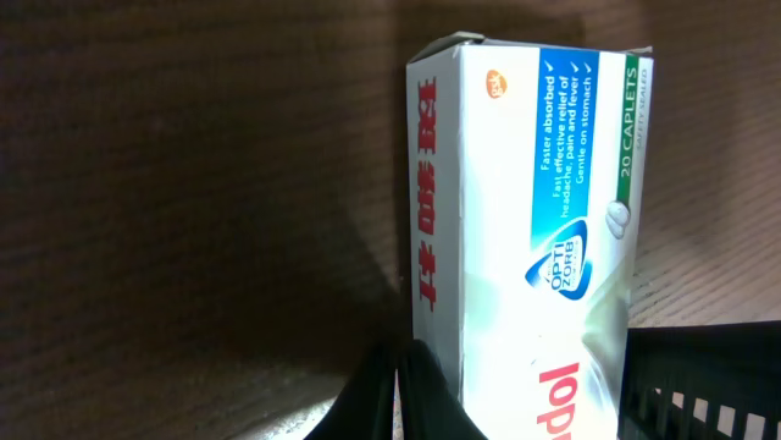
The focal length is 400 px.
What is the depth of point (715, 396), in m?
0.089
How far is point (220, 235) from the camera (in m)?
0.076
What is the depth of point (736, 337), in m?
0.084
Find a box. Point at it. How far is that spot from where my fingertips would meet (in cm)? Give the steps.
Where the fingertips would meet: pixel (389, 361), depth ≈ 9.5 cm
Box: pixel (527, 111), depth ≈ 7.3 cm
Ahead = object depth - fingertip depth = 7.3 - 9.5 = -2.2 cm
Right of the fingertips ≈ 2.6 cm
Down from the fingertips ≈ -5.4 cm
Straight-line distance = sqrt(ahead^2 + right^2 + down^2) = sqrt((-2.2)^2 + 2.6^2 + (-5.4)^2) = 6.4 cm
